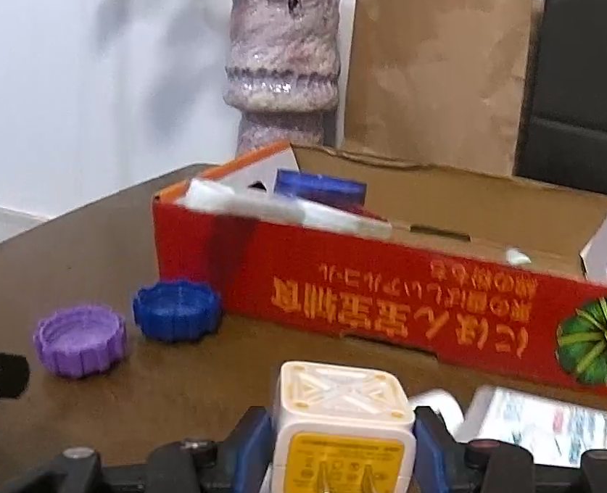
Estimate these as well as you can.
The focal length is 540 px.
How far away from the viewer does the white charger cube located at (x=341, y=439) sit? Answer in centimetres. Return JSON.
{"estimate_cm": 12.6}

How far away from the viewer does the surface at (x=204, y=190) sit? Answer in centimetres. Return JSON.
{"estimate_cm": 27.3}

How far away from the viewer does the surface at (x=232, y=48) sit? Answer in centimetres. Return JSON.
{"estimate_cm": 57.4}

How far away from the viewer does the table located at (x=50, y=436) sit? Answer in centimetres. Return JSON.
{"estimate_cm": 22.8}

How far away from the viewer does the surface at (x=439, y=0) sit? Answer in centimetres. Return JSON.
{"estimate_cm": 52.5}

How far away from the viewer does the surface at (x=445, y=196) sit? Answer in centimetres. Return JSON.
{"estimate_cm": 49.3}

